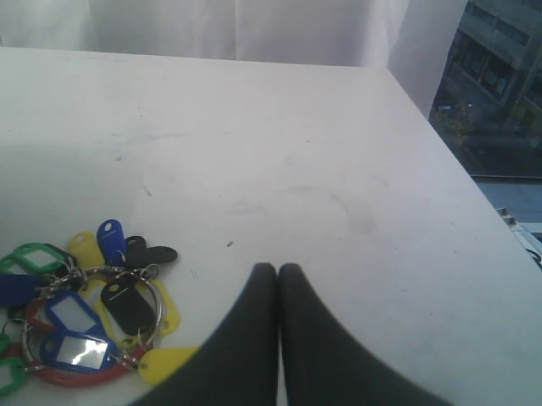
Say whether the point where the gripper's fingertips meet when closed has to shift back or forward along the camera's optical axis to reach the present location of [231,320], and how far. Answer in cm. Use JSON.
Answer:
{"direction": "back", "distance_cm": 3.3}

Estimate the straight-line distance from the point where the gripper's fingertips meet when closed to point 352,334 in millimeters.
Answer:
200

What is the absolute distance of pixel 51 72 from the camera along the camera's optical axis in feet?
2.043

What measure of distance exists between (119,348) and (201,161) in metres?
0.234

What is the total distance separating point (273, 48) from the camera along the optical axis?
786 mm

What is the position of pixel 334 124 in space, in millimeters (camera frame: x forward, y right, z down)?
(564, 87, -81)

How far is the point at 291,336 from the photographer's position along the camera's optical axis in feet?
0.265

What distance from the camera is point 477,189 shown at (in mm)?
464

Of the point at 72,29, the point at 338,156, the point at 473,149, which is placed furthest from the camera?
the point at 473,149

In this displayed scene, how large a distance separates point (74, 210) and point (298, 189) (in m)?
0.215

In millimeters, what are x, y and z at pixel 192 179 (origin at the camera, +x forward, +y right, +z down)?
(434, -81, -5)

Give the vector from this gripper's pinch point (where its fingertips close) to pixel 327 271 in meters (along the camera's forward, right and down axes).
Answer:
(0.224, 0.045, 0.038)

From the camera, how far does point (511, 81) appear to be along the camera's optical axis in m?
2.205

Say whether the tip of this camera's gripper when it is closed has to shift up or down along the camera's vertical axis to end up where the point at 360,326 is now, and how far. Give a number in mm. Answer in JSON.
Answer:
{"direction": "down", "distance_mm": 69}

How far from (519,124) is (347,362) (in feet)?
8.566

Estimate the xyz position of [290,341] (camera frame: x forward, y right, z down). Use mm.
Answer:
(80, 4, 30)

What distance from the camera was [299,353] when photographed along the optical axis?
74 mm

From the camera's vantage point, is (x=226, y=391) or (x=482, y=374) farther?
(x=482, y=374)

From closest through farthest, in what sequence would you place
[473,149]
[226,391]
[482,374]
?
1. [226,391]
2. [482,374]
3. [473,149]

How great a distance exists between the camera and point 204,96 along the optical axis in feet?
1.979

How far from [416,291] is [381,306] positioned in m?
0.036

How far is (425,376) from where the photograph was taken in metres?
0.276

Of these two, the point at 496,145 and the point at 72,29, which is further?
the point at 496,145

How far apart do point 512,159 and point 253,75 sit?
5.715 ft

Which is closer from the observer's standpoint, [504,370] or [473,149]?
[504,370]

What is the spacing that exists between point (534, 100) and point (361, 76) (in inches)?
75.17

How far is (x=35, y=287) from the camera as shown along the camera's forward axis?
0.298 metres
